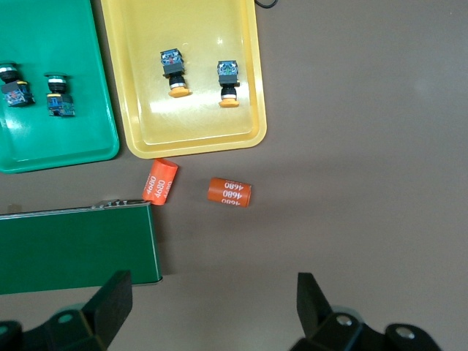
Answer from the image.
Looking at the picture, what's the actual width of the orange cylinder @ (227, 191) (m)? Digits only.
0.045
What's the spatial distance between the orange cylinder @ (227, 191) and the green tray @ (47, 36) (m)? Digits only.
0.445
